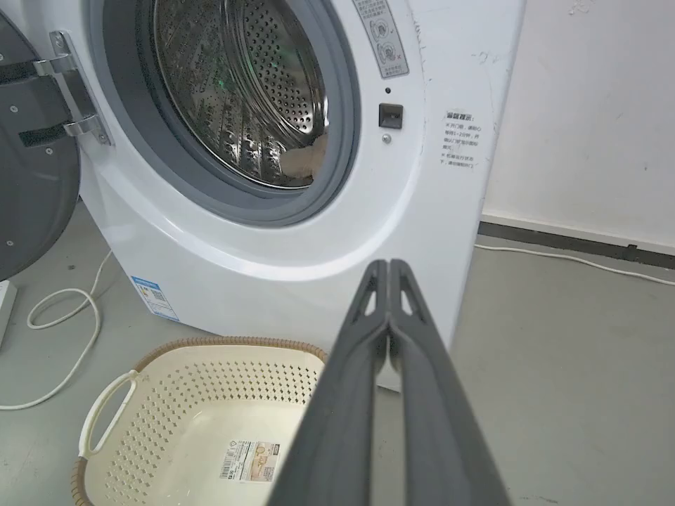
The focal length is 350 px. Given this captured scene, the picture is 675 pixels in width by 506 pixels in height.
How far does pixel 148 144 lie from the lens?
1.573 ft

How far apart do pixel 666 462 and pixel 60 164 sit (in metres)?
0.97

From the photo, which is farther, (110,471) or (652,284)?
(652,284)

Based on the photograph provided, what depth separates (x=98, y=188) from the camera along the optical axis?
552 millimetres

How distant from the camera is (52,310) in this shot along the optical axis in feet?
2.78

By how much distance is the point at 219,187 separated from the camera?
520 millimetres

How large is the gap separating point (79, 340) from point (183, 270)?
0.36m

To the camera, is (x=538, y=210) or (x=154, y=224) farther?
(x=538, y=210)

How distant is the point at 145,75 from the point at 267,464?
1.916 ft

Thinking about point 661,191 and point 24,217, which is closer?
point 24,217

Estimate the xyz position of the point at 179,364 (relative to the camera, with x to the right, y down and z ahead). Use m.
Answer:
(-0.243, 0.172, 0.562)

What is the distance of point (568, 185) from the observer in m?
0.75

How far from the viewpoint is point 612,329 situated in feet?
2.14

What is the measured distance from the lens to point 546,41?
0.61 metres

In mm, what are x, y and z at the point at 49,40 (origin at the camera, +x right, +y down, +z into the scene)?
(-345, -255, 431)

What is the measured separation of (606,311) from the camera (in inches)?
27.06

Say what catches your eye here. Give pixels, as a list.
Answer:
- looping cable [66, 317]

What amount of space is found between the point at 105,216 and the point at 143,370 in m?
0.26
